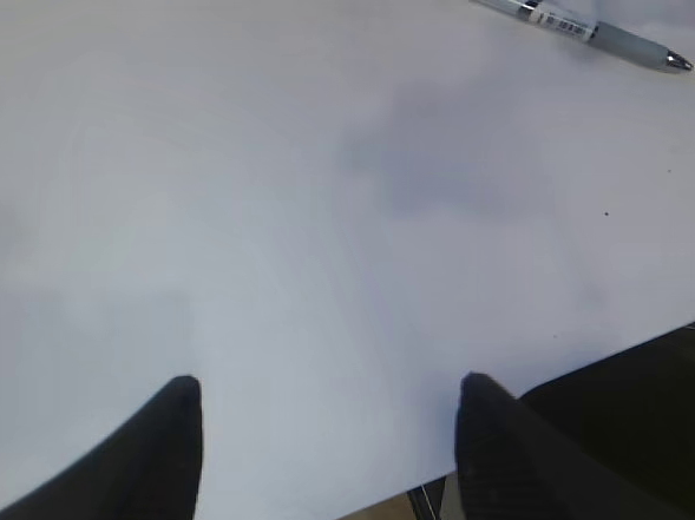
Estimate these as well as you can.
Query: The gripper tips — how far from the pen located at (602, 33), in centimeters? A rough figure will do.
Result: 29 cm
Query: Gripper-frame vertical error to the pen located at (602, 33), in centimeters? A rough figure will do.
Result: up: 8 cm
